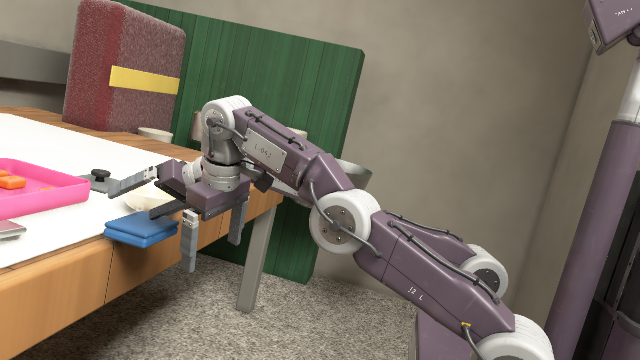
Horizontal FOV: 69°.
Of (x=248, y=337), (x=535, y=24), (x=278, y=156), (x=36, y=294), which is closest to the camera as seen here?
(x=278, y=156)

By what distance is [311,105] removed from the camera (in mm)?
2734

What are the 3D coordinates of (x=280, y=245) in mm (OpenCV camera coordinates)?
(-244, 405, 2871)

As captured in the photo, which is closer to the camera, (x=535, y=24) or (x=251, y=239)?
(x=251, y=239)

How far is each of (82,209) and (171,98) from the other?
1.87 meters

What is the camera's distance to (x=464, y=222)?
9.455ft

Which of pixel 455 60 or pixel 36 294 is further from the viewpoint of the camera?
pixel 455 60

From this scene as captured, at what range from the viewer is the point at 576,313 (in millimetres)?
739

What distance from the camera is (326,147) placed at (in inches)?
108.08

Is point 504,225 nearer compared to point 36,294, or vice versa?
point 36,294

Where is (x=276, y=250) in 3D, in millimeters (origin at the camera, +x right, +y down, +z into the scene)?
(-270, 437, 2880)

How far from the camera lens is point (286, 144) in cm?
67.7

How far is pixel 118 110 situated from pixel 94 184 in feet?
4.00

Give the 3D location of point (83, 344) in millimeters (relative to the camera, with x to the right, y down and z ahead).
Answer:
(-911, 634, 1791)

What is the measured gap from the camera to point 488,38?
2.73 meters

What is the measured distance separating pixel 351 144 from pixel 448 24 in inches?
36.24

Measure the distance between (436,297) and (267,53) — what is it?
7.777 feet

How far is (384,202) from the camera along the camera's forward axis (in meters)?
2.97

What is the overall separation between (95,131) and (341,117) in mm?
1304

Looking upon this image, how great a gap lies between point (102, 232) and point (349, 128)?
211.2cm

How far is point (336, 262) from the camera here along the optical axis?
10.083ft

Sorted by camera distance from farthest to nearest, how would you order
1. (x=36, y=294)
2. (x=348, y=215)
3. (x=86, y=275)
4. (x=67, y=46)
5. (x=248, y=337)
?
(x=67, y=46), (x=248, y=337), (x=86, y=275), (x=36, y=294), (x=348, y=215)

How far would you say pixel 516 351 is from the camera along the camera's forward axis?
0.56 meters
